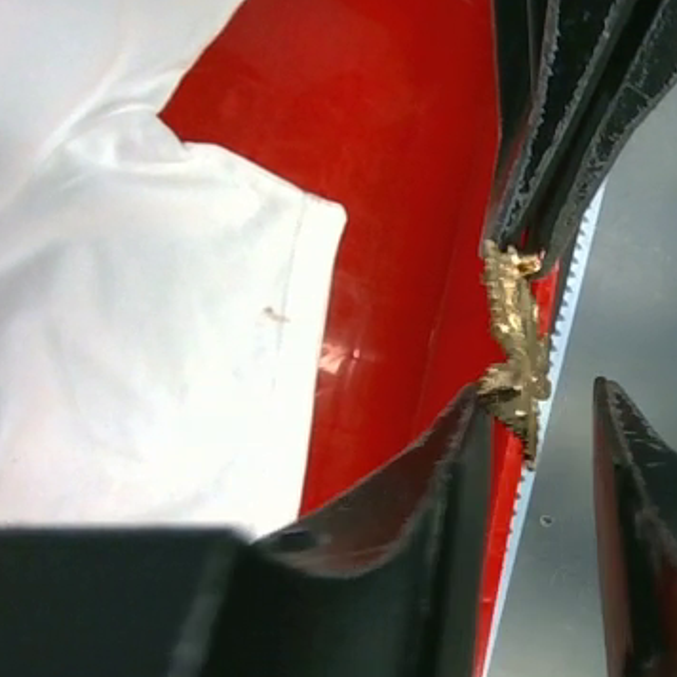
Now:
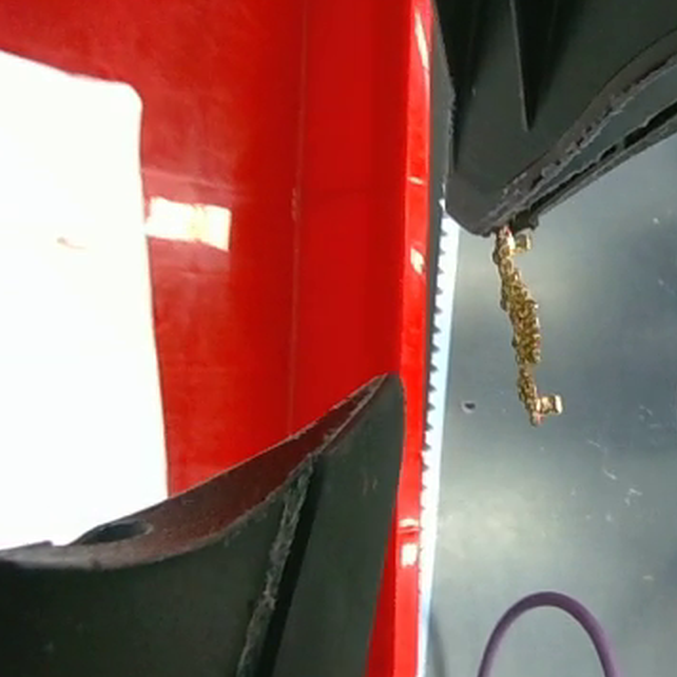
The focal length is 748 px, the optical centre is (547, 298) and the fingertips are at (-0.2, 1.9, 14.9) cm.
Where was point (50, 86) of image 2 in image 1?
[290, 198]
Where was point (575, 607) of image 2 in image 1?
out of view
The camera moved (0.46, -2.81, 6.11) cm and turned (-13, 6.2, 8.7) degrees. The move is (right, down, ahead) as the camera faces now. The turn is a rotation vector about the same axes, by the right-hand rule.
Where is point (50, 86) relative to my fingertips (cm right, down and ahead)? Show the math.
In image 1: (290, 198)
Lens distortion: small
With the camera's turn undone = (290, 198) rotated by (13, -6.2, -8.7) degrees = (151, 60)
Shift in x = 151 - 50 = 101 px
Pixels from centre = 151 - 547 = -396 px
Depth = (focal length · move right - pixels from centre · move ahead) / shift = (748 · 0.46 - (-396) · 6.11) / 101 = (344.08 - (-2419.56)) / 101 = 2763.64 / 101 = 27.4 cm
Right of the camera ≈ -18.5 cm
Down from the camera ≈ -7.9 cm
From the fingertips = (right, down, depth) - fingertips = (-18.5, -7.9, 27.4) - (-0.2, 1.9, 14.9) = (-18.3, -9.8, 12.5) cm
If I closed now, would that point be between the fingertips? no
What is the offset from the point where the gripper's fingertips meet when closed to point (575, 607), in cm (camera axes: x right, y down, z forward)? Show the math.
In image 1: out of view, so can't triangulate
Depth by eye ≈ 35.8 cm
Right of the camera = (x - centre x) · depth / focal length = (575 - 547) · 35.8 / 748 = 1.3 cm
Down from the camera = (y - centre y) · depth / focal length = (607 - 298) · 35.8 / 748 = 14.8 cm
From the fingertips = (right, down, depth) - fingertips = (1.3, 14.8, 35.8) - (-0.2, 1.9, 14.9) = (1.5, 12.9, 20.9) cm
If I closed now, would that point be between the fingertips? no
